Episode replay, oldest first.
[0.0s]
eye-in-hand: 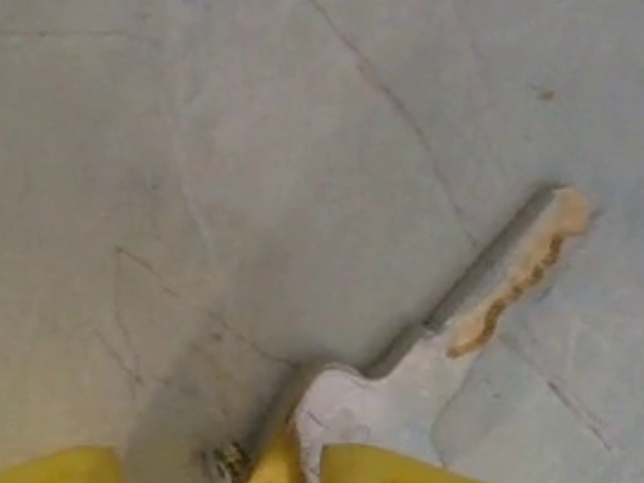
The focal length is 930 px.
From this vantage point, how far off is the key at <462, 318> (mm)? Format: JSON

{"value_mm": 107}

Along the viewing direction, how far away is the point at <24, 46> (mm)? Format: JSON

{"value_mm": 79}

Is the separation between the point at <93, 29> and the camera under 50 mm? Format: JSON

{"value": false}

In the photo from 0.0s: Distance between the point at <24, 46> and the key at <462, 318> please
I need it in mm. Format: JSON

{"value_mm": 56}

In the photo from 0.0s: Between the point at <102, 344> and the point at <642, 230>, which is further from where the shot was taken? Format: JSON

{"value": "point at <642, 230>"}

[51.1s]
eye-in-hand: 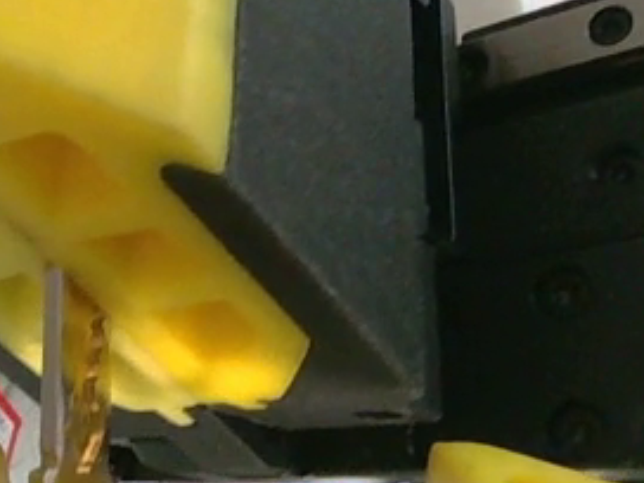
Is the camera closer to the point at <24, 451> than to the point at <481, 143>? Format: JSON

{"value": false}

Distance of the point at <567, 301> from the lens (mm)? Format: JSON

{"value_mm": 108}

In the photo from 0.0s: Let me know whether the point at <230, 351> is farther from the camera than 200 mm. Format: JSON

{"value": false}

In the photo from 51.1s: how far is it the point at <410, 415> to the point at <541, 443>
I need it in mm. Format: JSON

{"value_mm": 14}

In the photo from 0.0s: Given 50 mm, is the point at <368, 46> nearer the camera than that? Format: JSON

{"value": false}

